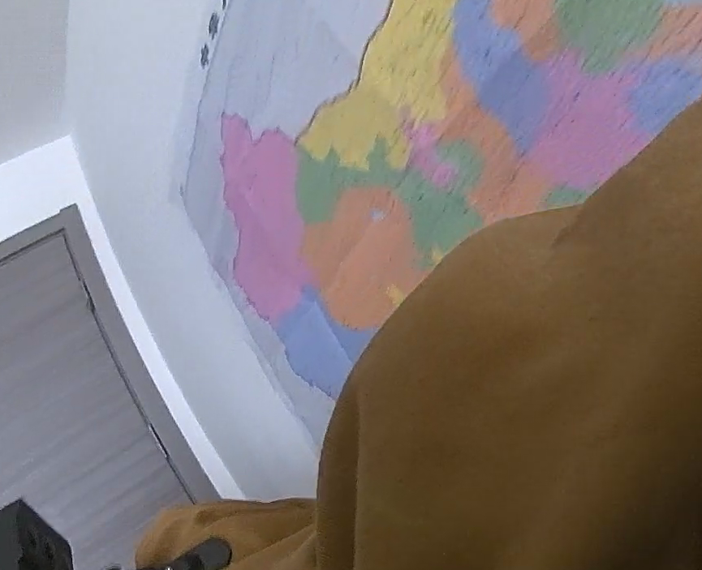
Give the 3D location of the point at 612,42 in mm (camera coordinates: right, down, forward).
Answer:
(117, -124, 198)

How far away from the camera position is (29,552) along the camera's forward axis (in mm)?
220

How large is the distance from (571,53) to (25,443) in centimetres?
151.3

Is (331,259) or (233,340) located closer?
(331,259)

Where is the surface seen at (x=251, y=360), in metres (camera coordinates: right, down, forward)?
(-0.150, 0.107, 0.732)

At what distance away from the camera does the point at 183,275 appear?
0.847 m

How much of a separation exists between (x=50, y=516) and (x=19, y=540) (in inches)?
46.83

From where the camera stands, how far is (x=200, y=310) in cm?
84.3

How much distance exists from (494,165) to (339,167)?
0.151 metres

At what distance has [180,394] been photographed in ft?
4.170

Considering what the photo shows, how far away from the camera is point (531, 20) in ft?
0.746

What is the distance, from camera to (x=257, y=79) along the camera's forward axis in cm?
44.8

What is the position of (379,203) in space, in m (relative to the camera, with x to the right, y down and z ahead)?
(0.020, -0.062, 0.378)

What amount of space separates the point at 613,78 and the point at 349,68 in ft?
0.650

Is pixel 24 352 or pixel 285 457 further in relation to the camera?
pixel 24 352

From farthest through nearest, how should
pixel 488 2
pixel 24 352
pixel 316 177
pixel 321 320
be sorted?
pixel 24 352
pixel 321 320
pixel 316 177
pixel 488 2

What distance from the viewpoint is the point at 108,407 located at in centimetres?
129.6

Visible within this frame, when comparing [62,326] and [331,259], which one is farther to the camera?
[62,326]

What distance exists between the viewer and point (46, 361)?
128.5cm

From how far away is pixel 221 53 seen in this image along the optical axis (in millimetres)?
484

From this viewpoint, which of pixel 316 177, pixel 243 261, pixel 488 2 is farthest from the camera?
pixel 243 261

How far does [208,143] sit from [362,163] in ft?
0.929

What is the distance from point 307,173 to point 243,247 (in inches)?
7.71
